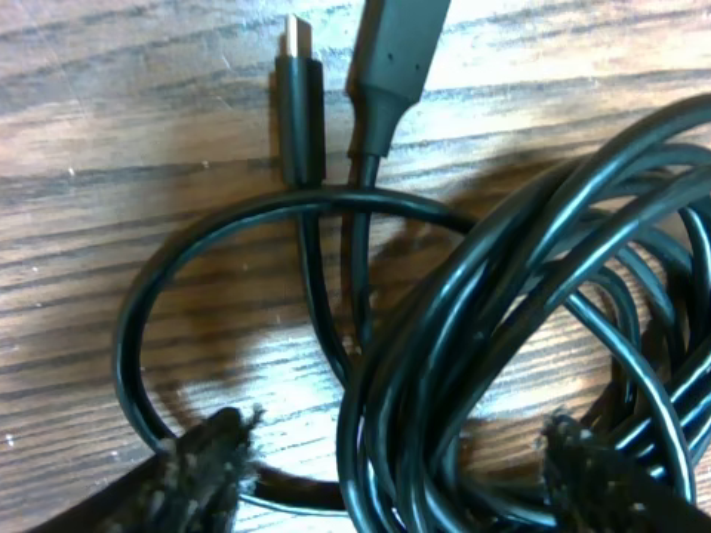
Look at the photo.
### What's the range from the camera to the spot at pixel (590, 150)? Measure in cm.
10.8 cm

### Which of the spot at pixel (141, 493) and the spot at pixel (156, 353) is the camera farther from?
the spot at pixel (156, 353)

### depth of the spot at pixel (467, 215)
Measure in cm.
9.7 cm

### Distance between the spot at pixel (397, 197) and the spot at pixel (467, 215) please
Measure in cm.
1.5 cm

